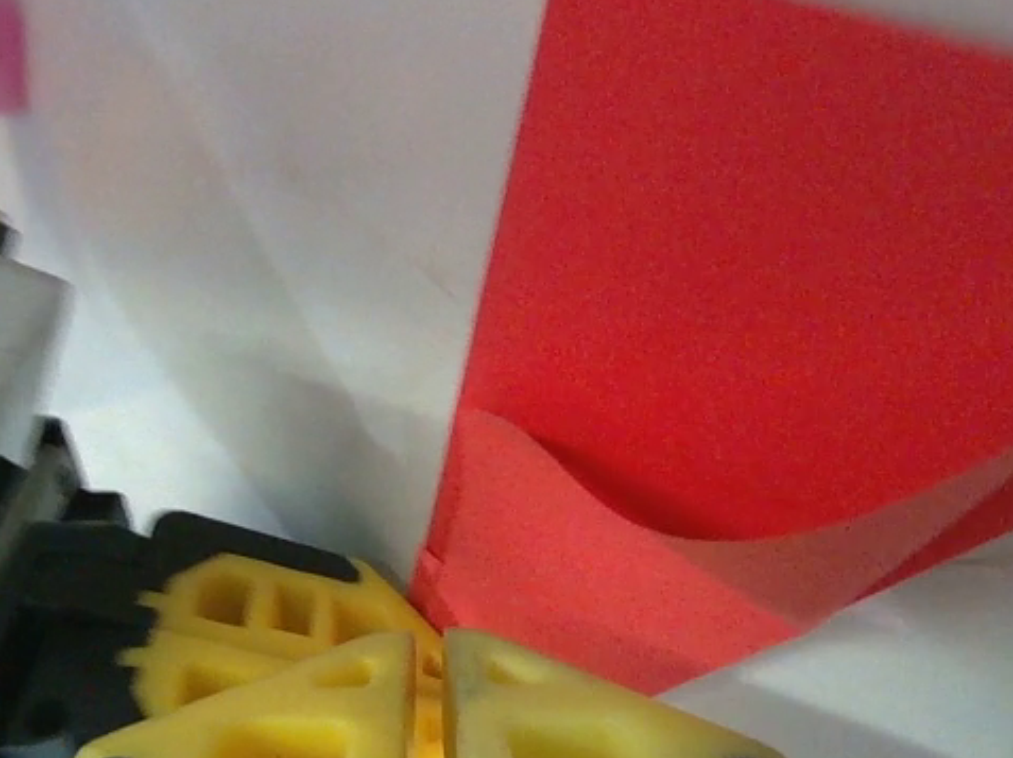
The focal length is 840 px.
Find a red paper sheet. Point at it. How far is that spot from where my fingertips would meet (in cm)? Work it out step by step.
Where the fingertips would meet: pixel (430, 672), depth ≈ 9.4 cm
Red paper sheet: pixel (788, 347), depth ≈ 9.7 cm
Ahead = object depth - fingertip depth = 9.7 - 9.4 = 0.3 cm
Right of the fingertips ≈ 4.2 cm
Down from the fingertips ≈ -3.7 cm
Total distance = sqrt(ahead^2 + right^2 + down^2) = sqrt(0.3^2 + 4.2^2 + (-3.7)^2) = 5.6 cm
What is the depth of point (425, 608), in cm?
15.8
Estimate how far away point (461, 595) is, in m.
0.149
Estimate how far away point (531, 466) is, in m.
0.129
